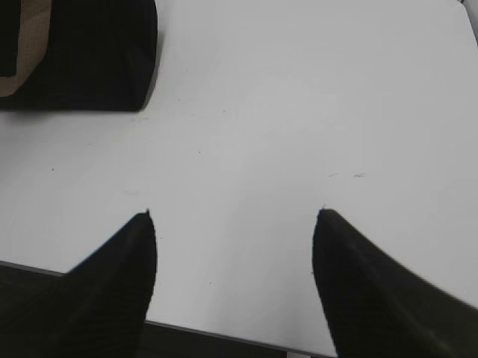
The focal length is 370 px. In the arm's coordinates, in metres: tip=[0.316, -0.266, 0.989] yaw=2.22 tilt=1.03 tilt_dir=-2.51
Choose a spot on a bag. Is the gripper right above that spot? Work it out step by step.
Bag: pixel (90, 60)
Spot straight below the gripper: (224, 349)
Offset right in the picture: about -0.139 m
Offset up in the picture: about 0.256 m
Picture right, in the arm's axes = (cos(yaw), sin(yaw)) = (cos(2.22), sin(2.22)) = (-0.605, 0.797)
Picture up, in the arm's axes = (-sin(yaw), cos(yaw)) = (-0.797, -0.605)
Move = offset right * picture right + offset up * picture up = -0.139 * (-0.605, 0.797) + 0.256 * (-0.797, -0.605) = (-0.120, -0.266) m
Goal = tip + move = (0.316, -0.266) + (-0.120, -0.266) = (0.196, -0.532) m
Length of the move = sqrt((-0.120)^2 + (-0.266)^2) = 0.292 m
Lined up (within 0.02 m)? 0.292 >= 0.02, so no
